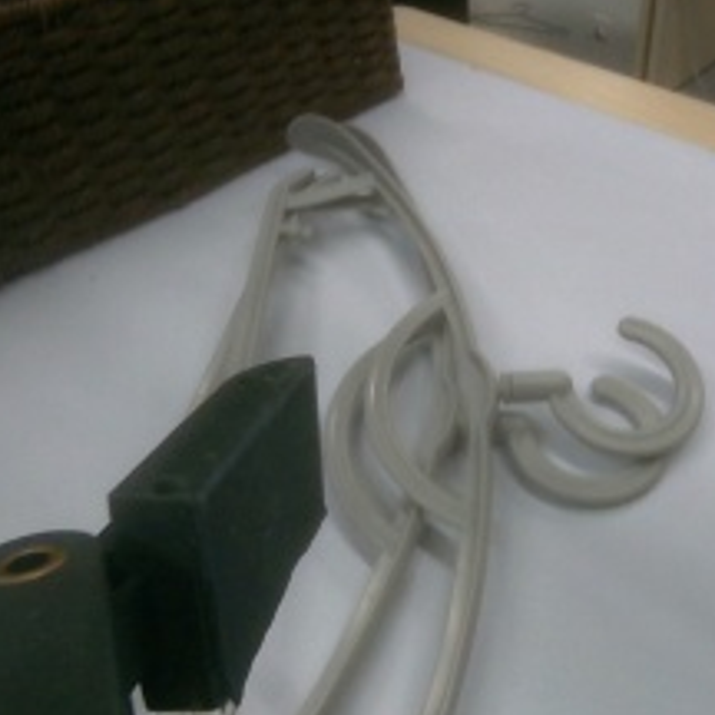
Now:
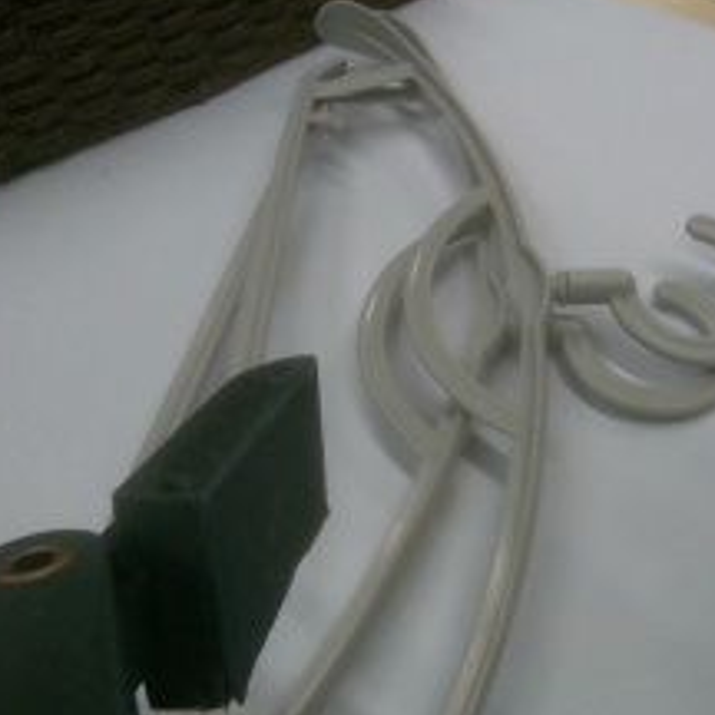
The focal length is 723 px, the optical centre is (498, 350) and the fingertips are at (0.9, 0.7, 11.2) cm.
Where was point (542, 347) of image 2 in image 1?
[487, 440]
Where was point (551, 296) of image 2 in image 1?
[496, 395]
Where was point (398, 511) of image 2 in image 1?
[361, 596]
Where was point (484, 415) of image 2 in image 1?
[435, 509]
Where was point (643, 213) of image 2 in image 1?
[582, 317]
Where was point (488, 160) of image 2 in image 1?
[442, 268]
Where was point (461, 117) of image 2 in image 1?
[418, 227]
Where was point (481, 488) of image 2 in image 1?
[434, 574]
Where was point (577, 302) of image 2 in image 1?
[520, 401]
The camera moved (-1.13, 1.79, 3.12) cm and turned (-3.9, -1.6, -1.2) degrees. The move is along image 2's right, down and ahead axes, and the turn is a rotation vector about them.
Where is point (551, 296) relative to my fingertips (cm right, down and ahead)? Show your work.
Match in image 1: (496, 395)
Lens distortion: small
With the camera's turn undone = (496, 395) rotated by (3.9, 1.6, 1.2) degrees = (516, 346)
Shift in y = 346 - 296 = 50 px
Pixels from centre = 346 - 350 = -4 px
Depth = (focal length * move down - pixels from centre * move ahead) / shift = (723 * 1.79 - (-4) * 3.12) / 50 = (1294.17 - (-12.48)) / 50 = 1306.65 / 50 = 26.1 cm
Right of the camera = (x - centre x) * depth / focal length = (551 - 498) * 26.1 / 723 = 1.9 cm
Down from the camera = (y - centre y) * depth / focal length = (296 - 350) * 26.1 / 723 = -1.9 cm
Offset = (right, down, depth) - fingertips = (1.9, -1.9, 26.1) - (0.9, 0.7, 11.2) = (1.0, -2.6, 14.9) cm
Between the fingers? no
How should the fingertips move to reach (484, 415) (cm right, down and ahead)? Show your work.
Match in image 1: (435, 509)
Lens distortion: small
With the camera's turn undone = (435, 509) rotated by (3.9, 1.6, 1.2) degrees = (453, 457)
Shift in y = 457 - 415 = 42 px
Pixels from centre = 457 - 350 = 107 px
Depth = (focal length * move down - pixels from centre * move ahead) / shift = (723 * 1.79 - 107 * 3.12) / 42 = (1294.17 - 333.84) / 42 = 960.33 / 42 = 22.9 cm
Right of the camera = (x - centre x) * depth / focal length = (484 - 498) * 22.9 / 723 = -0.4 cm
Down from the camera = (y - centre y) * depth / focal length = (415 - 350) * 22.9 / 723 = 2.1 cm
Offset = (right, down, depth) - fingertips = (-0.4, 2.1, 22.9) - (0.9, 0.7, 11.2) = (-1.3, 1.4, 11.7) cm
Between the fingers? no
